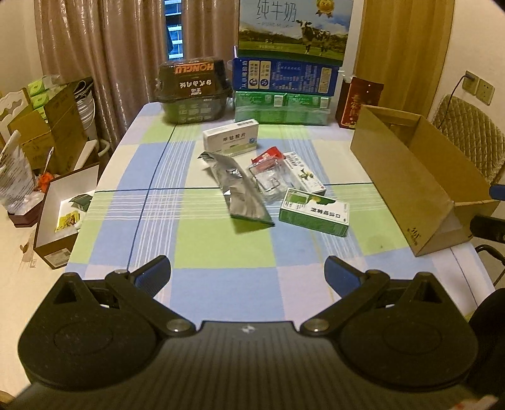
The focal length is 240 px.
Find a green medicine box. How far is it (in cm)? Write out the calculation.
Pixel: (314, 212)
Opposite edges: (281, 203), (349, 221)
Apparent size = sqrt((349 - 281)**2 + (221 - 203)**2) = 70 px
True size ~ 11.5 cm
Depth = focal length * true size / apparent size = 240 * 11.5 / 70 = 39.4 cm
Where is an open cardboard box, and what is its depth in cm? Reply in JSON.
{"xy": [407, 180], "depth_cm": 34.9}
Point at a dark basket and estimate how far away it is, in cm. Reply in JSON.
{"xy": [193, 91], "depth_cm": 54.1}
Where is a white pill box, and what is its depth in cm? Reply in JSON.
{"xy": [230, 140], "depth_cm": 48.2}
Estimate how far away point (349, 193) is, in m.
0.448
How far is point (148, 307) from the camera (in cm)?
6.7
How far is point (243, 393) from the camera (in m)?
0.037
